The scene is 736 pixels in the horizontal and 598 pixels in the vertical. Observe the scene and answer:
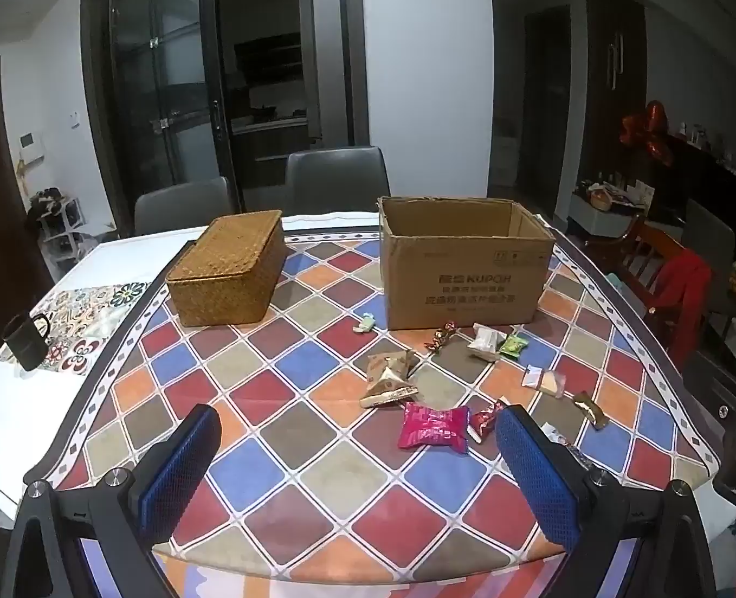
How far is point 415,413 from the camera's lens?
34.3 cm

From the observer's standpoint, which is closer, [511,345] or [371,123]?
[511,345]

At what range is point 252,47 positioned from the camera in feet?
8.832

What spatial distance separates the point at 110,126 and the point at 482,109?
2043 mm

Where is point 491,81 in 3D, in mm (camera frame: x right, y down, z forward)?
(585, -1026, 1249)

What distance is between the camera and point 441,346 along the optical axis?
1.492 feet

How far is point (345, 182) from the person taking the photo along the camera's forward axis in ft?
3.919

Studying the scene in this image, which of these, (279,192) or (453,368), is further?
(279,192)

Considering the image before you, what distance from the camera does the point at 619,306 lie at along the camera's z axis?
0.511 meters

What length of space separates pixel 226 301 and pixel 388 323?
24.8cm

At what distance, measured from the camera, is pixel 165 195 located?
2.978 feet

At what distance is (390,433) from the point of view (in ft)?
1.135

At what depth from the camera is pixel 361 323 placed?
1.607 ft

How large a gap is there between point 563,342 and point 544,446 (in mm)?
448

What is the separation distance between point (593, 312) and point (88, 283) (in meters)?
1.168

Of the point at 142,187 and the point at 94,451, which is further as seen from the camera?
the point at 142,187

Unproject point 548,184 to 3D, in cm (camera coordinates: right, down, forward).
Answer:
(175.5, -113.0, 277.3)
